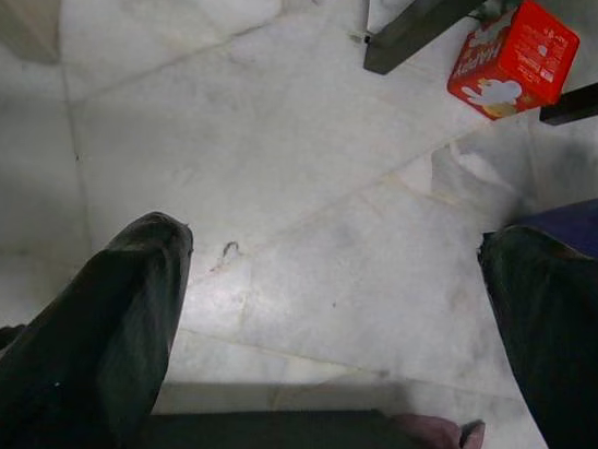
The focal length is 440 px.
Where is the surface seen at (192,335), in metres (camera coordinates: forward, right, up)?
(0.611, -0.148, -0.155)

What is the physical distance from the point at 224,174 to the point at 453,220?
0.392 m

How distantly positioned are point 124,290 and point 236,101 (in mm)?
594

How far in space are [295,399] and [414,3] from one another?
56.2cm

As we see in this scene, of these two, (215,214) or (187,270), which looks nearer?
(187,270)

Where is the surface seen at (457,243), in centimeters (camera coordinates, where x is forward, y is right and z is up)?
(74.2, 27.1, -3.1)

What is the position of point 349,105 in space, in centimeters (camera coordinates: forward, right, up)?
(67.5, 7.9, 18.5)

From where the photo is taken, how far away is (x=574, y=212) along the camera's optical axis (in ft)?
2.078

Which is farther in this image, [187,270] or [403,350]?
[403,350]

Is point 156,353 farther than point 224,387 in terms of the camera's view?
No

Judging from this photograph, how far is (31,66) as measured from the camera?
55.8 centimetres

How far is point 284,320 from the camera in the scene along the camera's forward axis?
65.1 centimetres

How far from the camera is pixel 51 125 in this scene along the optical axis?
1.860 ft

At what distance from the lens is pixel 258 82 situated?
2.080 ft

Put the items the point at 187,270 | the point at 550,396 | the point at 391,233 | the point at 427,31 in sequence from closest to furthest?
the point at 550,396, the point at 187,270, the point at 427,31, the point at 391,233

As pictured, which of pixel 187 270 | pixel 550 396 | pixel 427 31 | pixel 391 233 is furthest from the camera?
pixel 391 233

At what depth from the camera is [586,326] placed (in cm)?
6.6

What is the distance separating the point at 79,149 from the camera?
57.7cm

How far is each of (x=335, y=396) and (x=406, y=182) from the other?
1.161 feet

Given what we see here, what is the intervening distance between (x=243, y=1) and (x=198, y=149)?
8.87 inches

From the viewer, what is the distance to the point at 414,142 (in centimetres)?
71.2

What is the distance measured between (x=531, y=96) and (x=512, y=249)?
2.162 feet

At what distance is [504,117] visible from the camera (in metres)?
0.771
